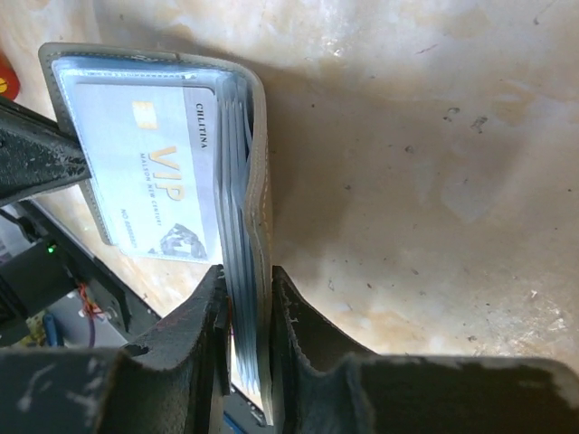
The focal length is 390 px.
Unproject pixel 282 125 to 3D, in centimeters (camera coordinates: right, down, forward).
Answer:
(-0.3, -3.1, 13.4)

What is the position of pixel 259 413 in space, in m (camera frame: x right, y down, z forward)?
(-0.024, 0.151, 0.297)

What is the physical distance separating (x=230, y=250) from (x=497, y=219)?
0.235 feet

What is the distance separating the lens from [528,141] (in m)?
0.092

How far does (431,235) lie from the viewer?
4.77 inches

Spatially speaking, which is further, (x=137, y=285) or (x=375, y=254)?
(x=137, y=285)

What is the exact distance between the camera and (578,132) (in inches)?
3.38

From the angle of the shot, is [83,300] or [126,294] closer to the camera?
[126,294]

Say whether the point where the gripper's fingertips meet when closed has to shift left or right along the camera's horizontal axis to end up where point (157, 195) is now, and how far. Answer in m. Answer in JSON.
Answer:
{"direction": "left", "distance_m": 0.042}

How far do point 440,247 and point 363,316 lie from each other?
0.173ft

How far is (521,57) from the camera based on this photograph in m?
0.085

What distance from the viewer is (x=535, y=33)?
0.268 feet

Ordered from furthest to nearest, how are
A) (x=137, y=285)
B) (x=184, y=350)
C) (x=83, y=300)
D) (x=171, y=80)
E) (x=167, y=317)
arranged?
(x=83, y=300)
(x=137, y=285)
(x=171, y=80)
(x=167, y=317)
(x=184, y=350)

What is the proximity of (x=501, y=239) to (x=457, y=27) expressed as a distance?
5.5cm

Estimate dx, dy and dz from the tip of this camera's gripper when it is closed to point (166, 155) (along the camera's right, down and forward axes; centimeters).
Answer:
(-3.4, -4.6, 0.5)

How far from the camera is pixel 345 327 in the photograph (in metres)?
0.173

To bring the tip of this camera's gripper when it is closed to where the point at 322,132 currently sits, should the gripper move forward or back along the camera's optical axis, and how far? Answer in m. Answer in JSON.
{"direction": "back", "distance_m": 0.022}

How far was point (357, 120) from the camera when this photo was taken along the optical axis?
11.6cm

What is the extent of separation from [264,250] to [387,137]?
47mm

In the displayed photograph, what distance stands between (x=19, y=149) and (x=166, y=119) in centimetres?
6.3

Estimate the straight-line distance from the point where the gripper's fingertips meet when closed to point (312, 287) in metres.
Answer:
0.035

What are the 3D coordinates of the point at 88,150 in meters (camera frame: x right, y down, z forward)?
(-0.084, -0.028, 0.156)

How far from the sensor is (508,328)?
0.399ft

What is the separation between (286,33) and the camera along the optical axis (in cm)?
11.5

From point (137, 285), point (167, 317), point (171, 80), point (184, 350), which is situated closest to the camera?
point (184, 350)

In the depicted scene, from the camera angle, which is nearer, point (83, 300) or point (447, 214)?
point (447, 214)
